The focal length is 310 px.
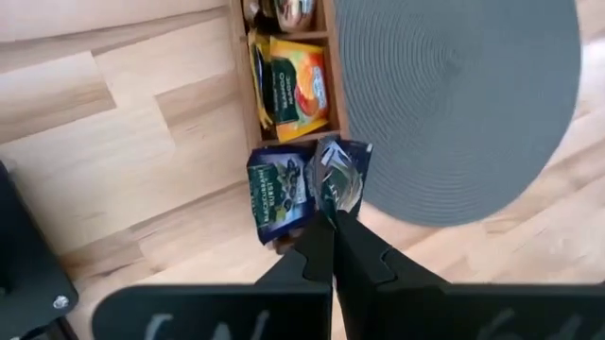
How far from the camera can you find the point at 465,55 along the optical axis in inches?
13.16

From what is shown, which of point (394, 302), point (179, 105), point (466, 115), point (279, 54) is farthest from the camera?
point (466, 115)

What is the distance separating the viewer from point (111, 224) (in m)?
0.25

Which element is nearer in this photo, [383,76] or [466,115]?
[383,76]

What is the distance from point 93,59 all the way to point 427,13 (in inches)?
12.36

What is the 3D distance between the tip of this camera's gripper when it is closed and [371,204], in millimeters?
215

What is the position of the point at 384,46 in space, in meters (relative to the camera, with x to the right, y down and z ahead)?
(0.080, -0.127, 0.306)

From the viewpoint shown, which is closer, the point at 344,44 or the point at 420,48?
the point at 344,44

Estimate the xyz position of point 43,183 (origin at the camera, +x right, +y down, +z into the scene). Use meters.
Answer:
(-0.201, 0.008, 0.233)

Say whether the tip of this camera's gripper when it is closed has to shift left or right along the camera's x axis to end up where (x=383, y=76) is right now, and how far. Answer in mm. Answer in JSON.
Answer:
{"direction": "right", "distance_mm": 69}

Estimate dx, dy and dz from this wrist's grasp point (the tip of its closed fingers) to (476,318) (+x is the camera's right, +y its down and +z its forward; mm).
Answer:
(11, -2, -73)

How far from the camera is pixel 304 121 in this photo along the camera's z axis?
227mm

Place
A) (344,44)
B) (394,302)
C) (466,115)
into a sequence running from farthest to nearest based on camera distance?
(466,115), (344,44), (394,302)

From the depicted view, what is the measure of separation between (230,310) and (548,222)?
0.49 m

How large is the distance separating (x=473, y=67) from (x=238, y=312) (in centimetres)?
38.5

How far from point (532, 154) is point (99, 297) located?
0.49 m

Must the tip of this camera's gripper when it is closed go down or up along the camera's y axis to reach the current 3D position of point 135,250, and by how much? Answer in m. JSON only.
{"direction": "down", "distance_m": 0.047}

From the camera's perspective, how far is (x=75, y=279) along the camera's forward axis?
24.5 centimetres

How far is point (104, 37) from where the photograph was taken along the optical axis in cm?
23.7

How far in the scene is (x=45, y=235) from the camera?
23.6 cm

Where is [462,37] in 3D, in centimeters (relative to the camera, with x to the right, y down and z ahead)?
(17.3, -14.9, 33.1)

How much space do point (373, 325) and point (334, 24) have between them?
0.23 meters

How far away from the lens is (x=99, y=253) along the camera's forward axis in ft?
0.82

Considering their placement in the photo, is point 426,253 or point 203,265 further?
point 426,253

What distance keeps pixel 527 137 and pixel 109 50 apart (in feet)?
1.48

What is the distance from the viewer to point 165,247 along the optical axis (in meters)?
0.26

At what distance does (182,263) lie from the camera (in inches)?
10.57
